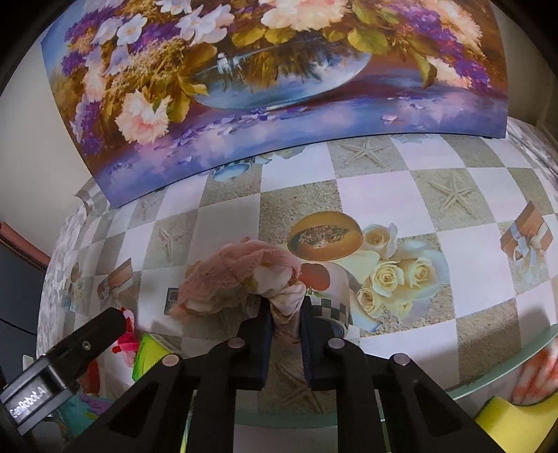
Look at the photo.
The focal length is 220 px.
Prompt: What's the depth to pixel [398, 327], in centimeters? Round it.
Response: 11 centimeters

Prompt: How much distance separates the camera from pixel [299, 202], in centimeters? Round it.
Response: 17 centimeters

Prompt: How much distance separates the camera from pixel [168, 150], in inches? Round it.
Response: 8 inches

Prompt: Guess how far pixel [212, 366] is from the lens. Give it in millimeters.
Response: 63 millimeters

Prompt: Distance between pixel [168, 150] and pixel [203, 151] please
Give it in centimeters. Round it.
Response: 5 centimeters

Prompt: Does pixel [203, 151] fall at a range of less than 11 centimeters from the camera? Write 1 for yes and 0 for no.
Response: 0

